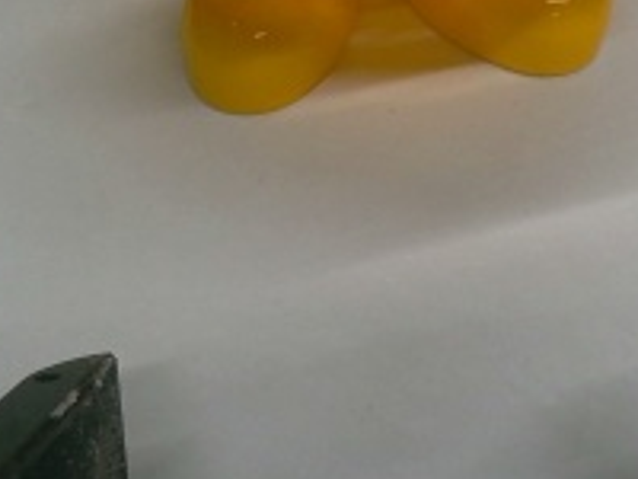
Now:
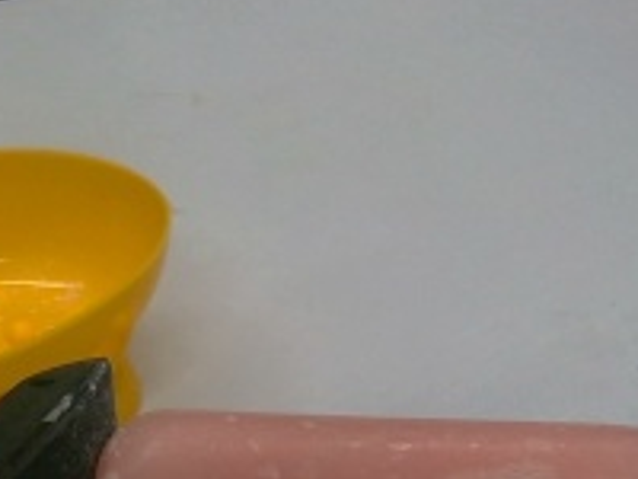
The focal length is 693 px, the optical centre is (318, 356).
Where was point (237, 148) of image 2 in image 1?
out of view
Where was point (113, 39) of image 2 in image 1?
out of view
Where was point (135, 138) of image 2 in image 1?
out of view
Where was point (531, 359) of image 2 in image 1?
out of view
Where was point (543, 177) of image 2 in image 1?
out of view
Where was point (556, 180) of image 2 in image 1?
out of view
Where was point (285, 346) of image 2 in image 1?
out of view
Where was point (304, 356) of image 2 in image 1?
out of view
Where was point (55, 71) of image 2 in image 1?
out of view
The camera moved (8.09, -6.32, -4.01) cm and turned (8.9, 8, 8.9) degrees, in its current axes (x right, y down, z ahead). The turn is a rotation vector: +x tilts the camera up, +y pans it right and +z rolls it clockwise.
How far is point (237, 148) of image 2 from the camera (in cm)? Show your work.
Same point in image 1: out of view, so can't triangulate
Depth by eye ≈ 27.4 cm
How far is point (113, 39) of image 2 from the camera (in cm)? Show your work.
Same point in image 1: out of view, so can't triangulate
Depth by eye ≈ 31.9 cm
